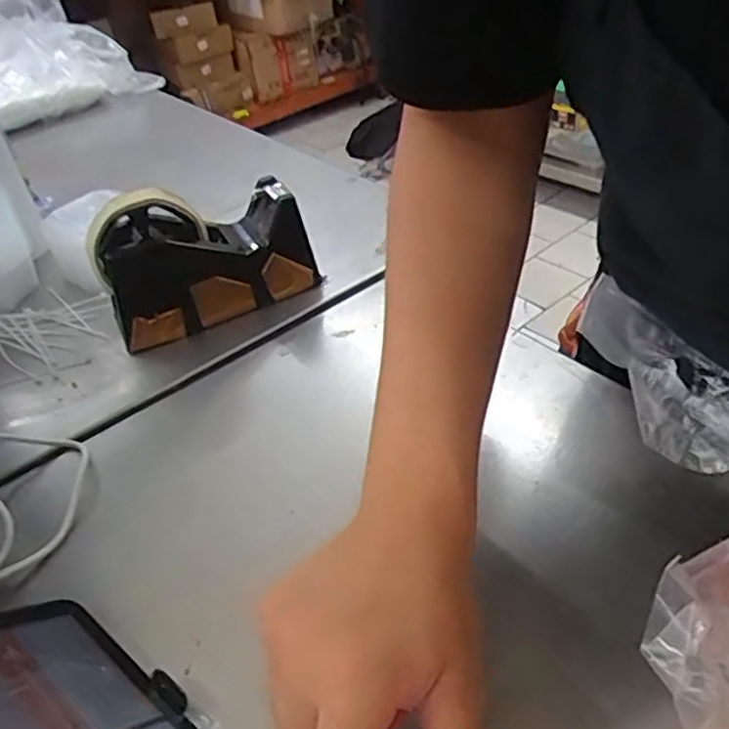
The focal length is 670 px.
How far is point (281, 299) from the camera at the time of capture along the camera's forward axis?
1.782 feet

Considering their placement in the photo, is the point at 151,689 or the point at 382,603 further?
the point at 151,689

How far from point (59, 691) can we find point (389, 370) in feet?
0.63

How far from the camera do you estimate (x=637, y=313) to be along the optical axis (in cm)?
38.6

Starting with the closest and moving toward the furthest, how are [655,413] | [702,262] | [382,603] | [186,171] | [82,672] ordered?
[382,603], [702,262], [82,672], [655,413], [186,171]

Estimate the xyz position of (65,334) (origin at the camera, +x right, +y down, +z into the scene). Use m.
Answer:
(-0.241, -0.024, 0.543)

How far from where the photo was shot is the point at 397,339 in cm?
31.7

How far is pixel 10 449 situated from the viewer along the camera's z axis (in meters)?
0.41

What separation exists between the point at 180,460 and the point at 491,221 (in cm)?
23.8

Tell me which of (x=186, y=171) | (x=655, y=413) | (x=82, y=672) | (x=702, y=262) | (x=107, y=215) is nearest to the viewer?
(x=702, y=262)

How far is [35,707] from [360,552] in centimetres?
14.2

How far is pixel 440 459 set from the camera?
0.28 meters

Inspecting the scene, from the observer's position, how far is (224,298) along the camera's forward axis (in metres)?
0.52

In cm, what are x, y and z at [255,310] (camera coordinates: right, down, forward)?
(-8.7, -4.3, 53.8)

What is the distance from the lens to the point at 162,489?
0.41 m

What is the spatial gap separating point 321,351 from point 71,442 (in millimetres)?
174

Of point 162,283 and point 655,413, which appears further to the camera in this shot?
point 162,283

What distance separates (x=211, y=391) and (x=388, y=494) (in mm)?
226

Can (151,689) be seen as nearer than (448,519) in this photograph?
No

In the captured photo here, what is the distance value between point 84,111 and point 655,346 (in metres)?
0.93

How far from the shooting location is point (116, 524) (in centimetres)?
38.8

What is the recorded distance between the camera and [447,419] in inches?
11.19

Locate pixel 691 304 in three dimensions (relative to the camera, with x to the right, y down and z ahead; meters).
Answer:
(0.154, -0.028, 0.318)
